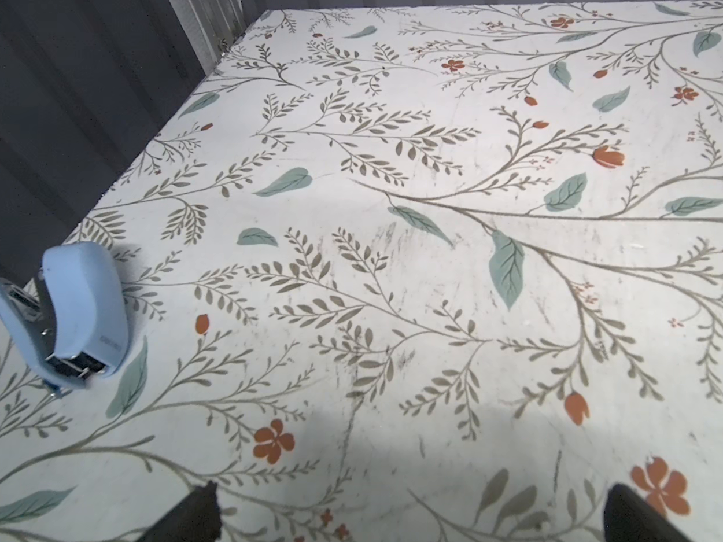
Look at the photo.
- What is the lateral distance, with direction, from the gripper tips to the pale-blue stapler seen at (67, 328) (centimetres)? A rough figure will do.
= 13 left
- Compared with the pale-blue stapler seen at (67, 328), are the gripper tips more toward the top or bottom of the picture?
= bottom
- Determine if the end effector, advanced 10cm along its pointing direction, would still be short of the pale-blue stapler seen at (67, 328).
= no
